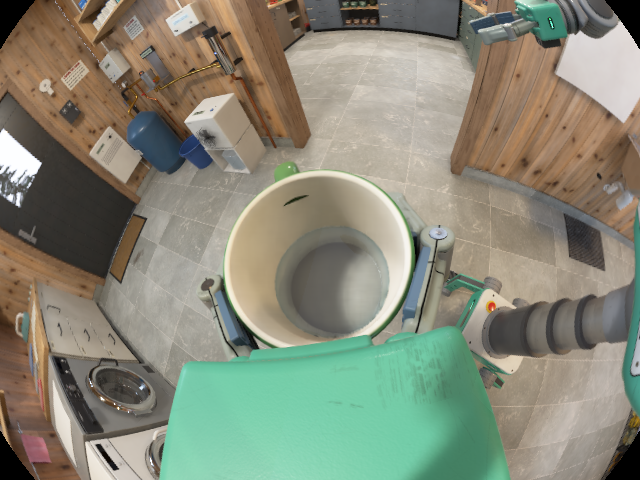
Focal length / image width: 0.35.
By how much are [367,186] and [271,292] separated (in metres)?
0.08

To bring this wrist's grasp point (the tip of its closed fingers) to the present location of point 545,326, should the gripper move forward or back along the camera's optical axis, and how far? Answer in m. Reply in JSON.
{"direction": "forward", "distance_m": 0.183}

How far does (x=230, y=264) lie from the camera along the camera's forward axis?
92 mm

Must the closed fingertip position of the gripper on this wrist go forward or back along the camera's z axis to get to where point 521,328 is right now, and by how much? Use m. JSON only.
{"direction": "forward", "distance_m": 0.271}

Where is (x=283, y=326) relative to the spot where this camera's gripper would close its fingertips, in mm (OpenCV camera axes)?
(-17, 48, -21)

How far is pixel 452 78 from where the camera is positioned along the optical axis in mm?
1738

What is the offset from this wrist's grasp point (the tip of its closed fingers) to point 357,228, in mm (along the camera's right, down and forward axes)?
(24, -3, 10)

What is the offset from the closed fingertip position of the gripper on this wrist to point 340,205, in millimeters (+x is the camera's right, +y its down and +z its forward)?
(12, -14, -7)

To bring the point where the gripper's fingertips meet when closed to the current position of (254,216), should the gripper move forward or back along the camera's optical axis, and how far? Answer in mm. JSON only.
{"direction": "back", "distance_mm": 23}

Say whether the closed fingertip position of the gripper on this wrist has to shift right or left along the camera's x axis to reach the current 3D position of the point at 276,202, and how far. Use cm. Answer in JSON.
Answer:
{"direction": "left", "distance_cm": 2.1}

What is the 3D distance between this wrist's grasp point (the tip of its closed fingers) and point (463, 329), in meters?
0.78

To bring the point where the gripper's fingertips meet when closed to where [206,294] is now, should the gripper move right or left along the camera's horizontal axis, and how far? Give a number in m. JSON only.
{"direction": "left", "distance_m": 0.049}

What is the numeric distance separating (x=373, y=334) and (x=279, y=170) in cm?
9.4

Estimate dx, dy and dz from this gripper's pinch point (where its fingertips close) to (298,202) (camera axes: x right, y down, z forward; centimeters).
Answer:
(-1.0, -1.5, -1.0)

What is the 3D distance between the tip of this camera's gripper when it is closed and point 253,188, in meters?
1.57

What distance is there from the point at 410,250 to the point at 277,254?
0.08 m

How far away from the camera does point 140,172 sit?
6.065 feet

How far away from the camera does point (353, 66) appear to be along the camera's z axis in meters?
2.08

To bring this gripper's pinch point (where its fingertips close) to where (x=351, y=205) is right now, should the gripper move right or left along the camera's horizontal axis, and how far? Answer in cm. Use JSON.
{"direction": "right", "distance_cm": 1.7}

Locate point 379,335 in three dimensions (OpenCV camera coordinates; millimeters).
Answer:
(300, 482, 1036)
